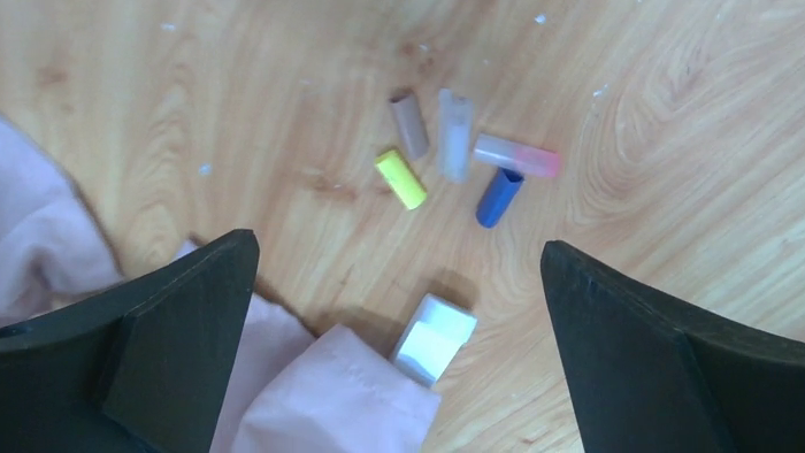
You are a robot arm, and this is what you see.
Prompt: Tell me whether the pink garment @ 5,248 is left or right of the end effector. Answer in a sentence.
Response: The lateral correction needed for the pink garment @ 5,248 is to the left.

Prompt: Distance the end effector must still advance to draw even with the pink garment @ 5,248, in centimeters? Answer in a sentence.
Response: Measured along the approach axis, the fingertips are short of the pink garment @ 5,248 by 8.8cm.

